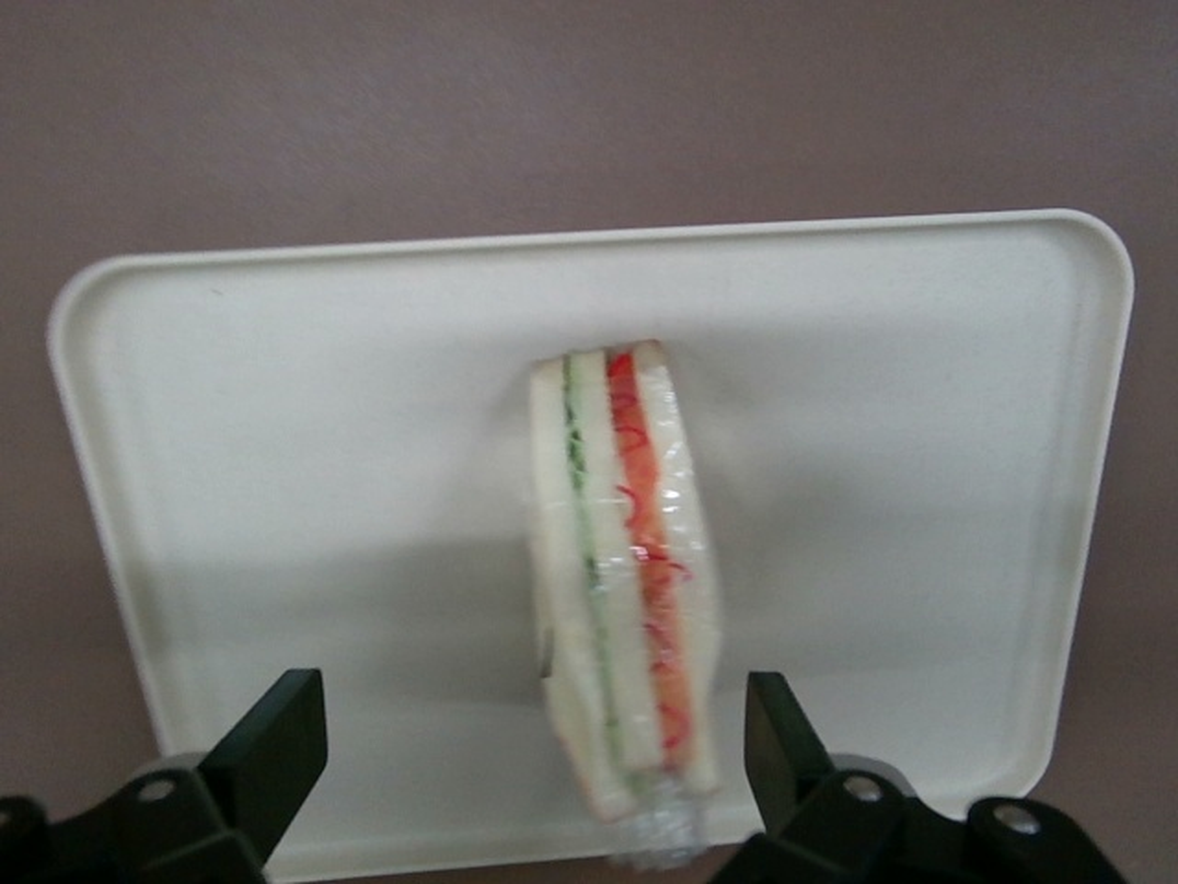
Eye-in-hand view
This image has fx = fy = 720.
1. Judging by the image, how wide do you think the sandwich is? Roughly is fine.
5 centimetres
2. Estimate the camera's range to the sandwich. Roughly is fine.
20 centimetres
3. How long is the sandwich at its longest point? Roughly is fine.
17 centimetres
